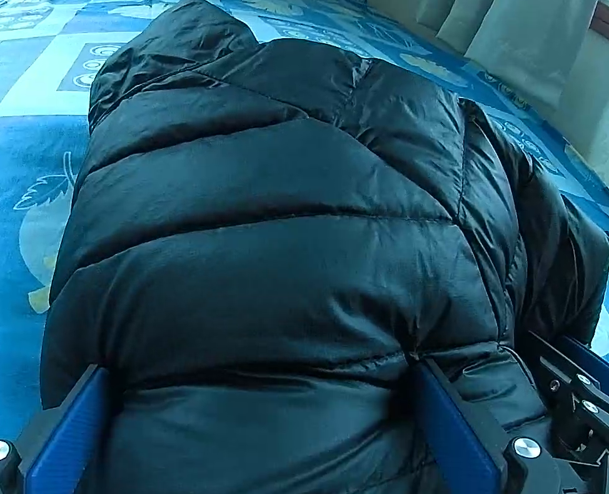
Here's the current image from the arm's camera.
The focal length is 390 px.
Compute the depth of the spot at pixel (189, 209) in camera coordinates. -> The camera is 0.108 meters from the spot at pixel (189, 209).
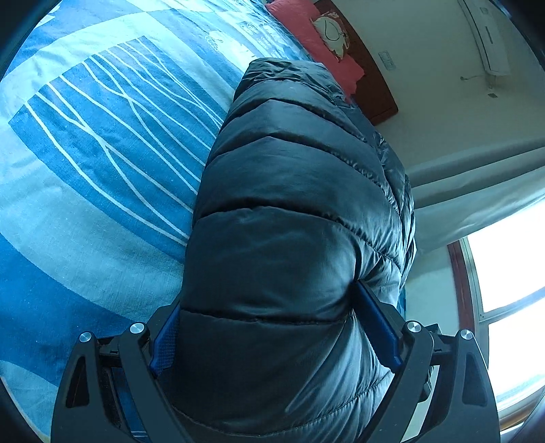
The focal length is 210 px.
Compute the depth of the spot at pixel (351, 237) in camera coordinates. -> The camera is 0.097 meters from the spot at pixel (351, 237).
